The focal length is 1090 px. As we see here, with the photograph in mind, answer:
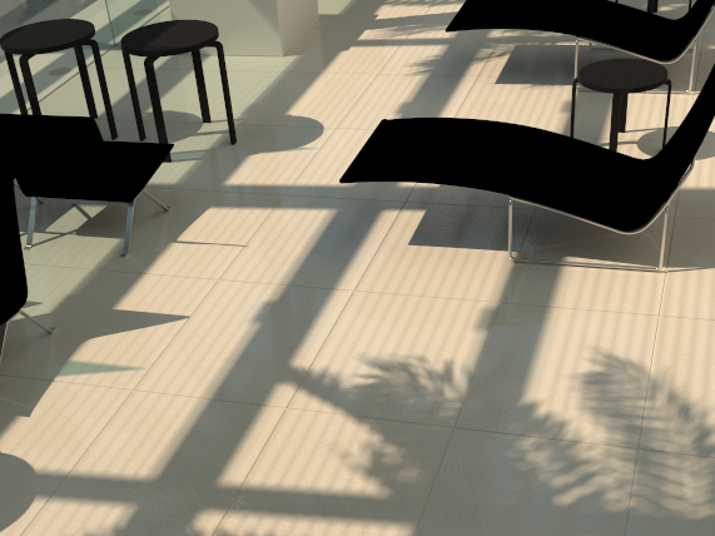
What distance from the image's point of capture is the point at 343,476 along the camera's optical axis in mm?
4710

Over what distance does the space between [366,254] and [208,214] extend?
48.3 inches

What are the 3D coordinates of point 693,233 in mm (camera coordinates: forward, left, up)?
(6426, -1925, 185)

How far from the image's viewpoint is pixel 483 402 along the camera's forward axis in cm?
512

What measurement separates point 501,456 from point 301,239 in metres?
2.42

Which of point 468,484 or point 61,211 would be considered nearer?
point 468,484

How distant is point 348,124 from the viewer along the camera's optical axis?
27.3 ft

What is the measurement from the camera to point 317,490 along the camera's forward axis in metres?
4.64

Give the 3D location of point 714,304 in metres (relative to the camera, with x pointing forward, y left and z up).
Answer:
(5.73, -1.84, -0.20)

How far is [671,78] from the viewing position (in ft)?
28.2

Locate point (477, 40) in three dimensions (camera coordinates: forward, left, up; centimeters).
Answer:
(973, -102, 189)

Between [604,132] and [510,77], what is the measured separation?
1329 mm

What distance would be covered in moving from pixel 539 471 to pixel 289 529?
110cm

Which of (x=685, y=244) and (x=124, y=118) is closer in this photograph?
(x=685, y=244)

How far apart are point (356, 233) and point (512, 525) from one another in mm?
2782

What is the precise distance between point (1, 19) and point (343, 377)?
4.94 meters

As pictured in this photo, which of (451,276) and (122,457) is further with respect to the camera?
(451,276)

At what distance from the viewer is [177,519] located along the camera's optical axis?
454 cm

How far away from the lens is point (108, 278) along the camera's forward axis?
649 centimetres

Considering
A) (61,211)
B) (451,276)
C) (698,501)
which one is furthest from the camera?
(61,211)

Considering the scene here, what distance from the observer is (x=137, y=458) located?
194 inches

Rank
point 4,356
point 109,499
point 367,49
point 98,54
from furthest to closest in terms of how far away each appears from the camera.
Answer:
point 367,49
point 98,54
point 4,356
point 109,499

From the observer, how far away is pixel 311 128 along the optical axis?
831 centimetres
